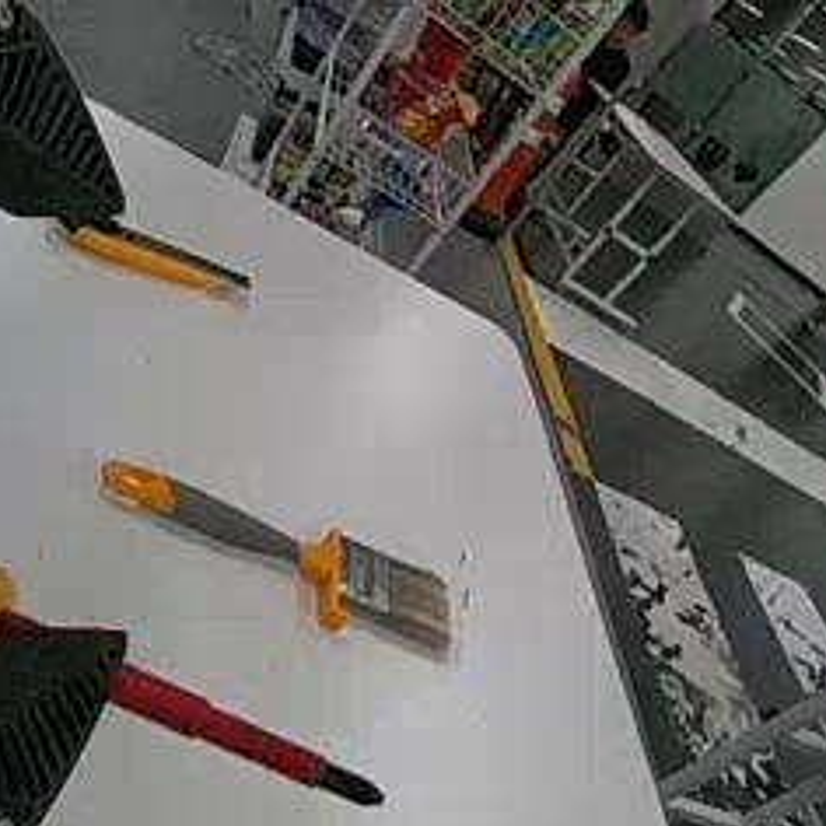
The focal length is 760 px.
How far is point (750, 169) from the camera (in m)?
7.53
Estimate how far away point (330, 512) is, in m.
0.51
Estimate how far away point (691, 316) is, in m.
4.97
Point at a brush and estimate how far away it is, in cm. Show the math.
Pixel: (369, 586)
Edges: (101, 478), (451, 632)
Apparent size = sqrt((451 - 101)^2 + (632 - 478)^2) = 382 px
True size: about 22.4 cm
Distance from the camera = focal length * true size / apparent size = 760 * 22.4 / 382 = 44.6 cm
